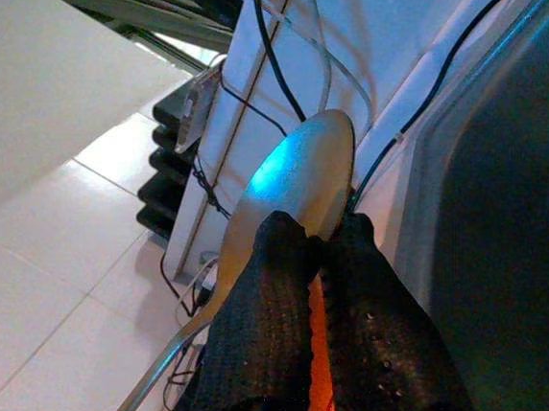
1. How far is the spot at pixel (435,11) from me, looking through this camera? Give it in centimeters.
37.9 centimeters or so.
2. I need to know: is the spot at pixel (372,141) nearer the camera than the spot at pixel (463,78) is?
no
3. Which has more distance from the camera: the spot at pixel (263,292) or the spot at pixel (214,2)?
Looks like the spot at pixel (214,2).
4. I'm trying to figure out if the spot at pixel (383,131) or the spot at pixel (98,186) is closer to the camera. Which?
Closer: the spot at pixel (383,131)
